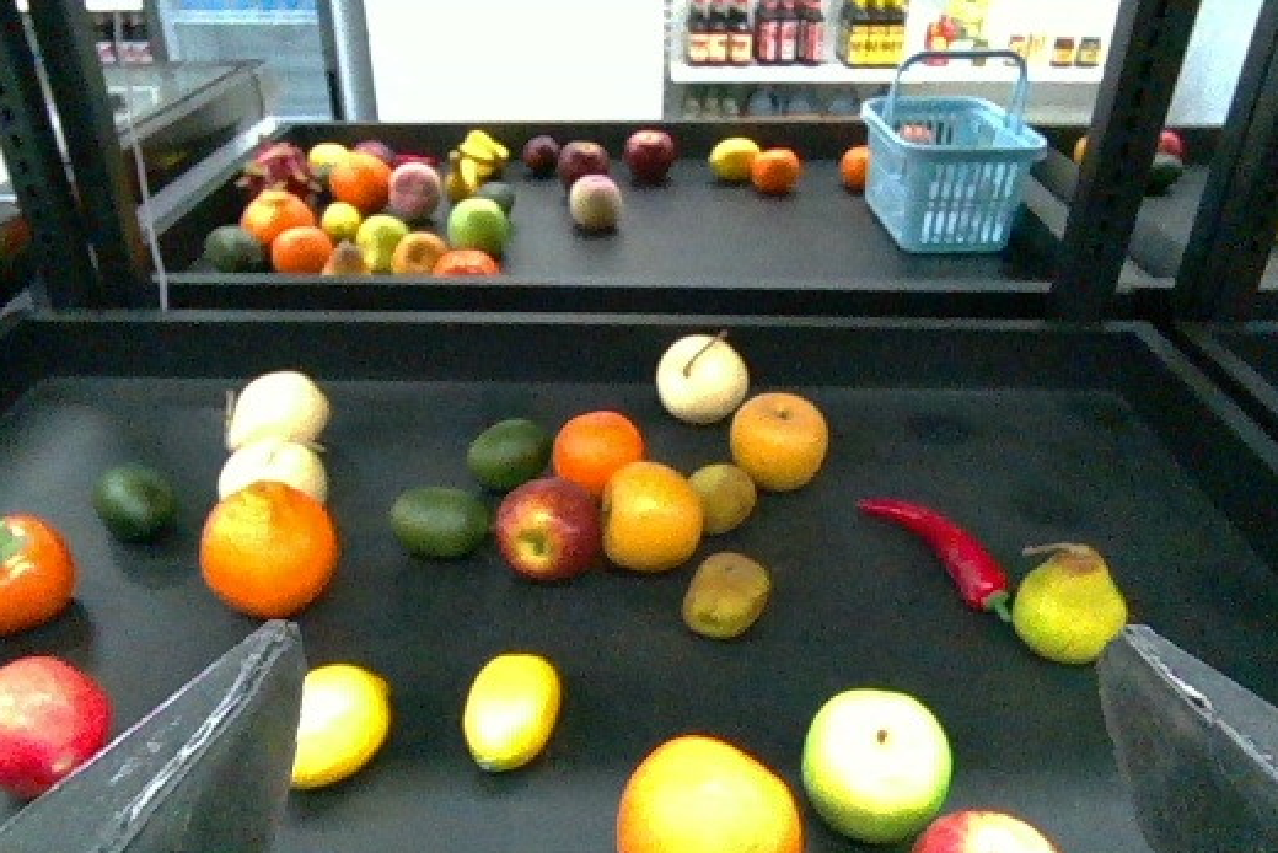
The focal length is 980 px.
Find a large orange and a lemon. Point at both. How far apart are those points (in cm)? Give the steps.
Large orange: pixel (709, 837), depth ≈ 48.5 cm
Lemon: pixel (340, 721), depth ≈ 59.5 cm
Gap in the image plane ≈ 21.6 cm
Depth gap = 59.5 - 48.5 = 11.0 cm
Distance = sqrt(gap in the image plane^2 + depth gap^2) = sqrt(21.6^2 + 11.0^2) = 24.2 cm
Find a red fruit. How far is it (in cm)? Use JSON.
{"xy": [30, 721], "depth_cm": 56.3}
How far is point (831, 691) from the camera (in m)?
0.676
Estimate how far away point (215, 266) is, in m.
1.381
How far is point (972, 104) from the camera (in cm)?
170.6
